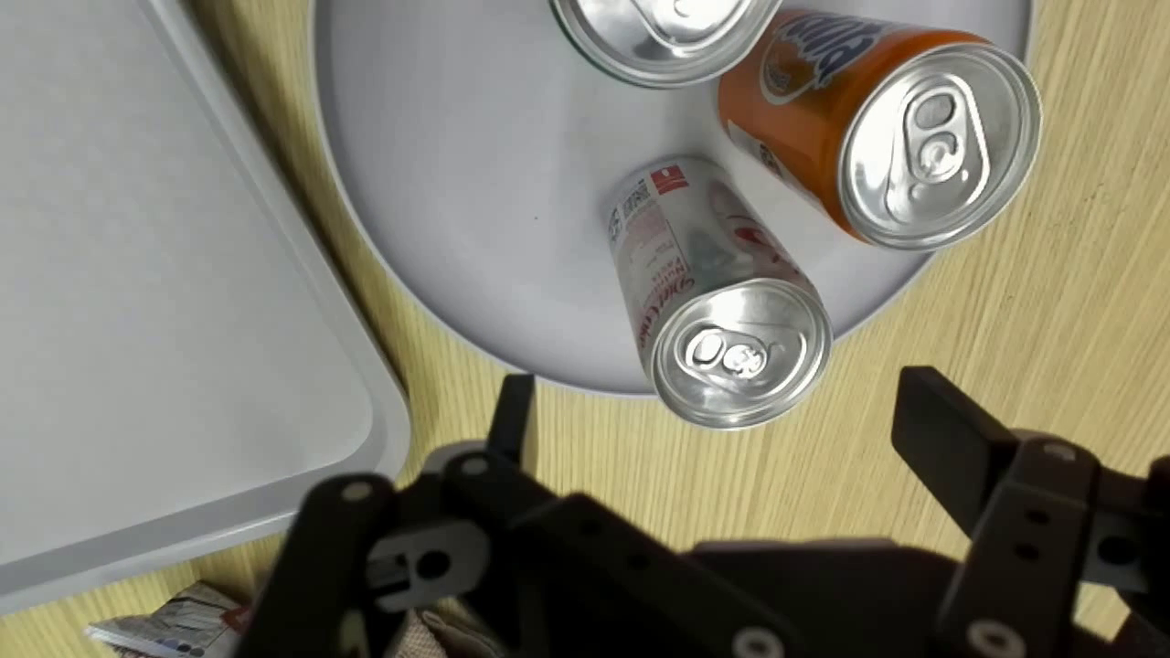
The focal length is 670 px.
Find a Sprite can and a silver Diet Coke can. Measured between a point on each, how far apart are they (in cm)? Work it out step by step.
Sprite can: pixel (677, 36), depth ≈ 15.2 cm
Silver Diet Coke can: pixel (654, 241), depth ≈ 21.7 cm
Offset in the image plane ≈ 3.9 cm
Depth offset = 21.7 - 15.2 = 6.5 cm
Straight-line distance = √(offset in the image plane² + depth offset²) = √(3.9² + 6.5²) = 7.6 cm
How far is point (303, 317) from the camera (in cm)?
29.1
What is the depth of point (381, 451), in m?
0.315
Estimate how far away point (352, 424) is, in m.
0.320
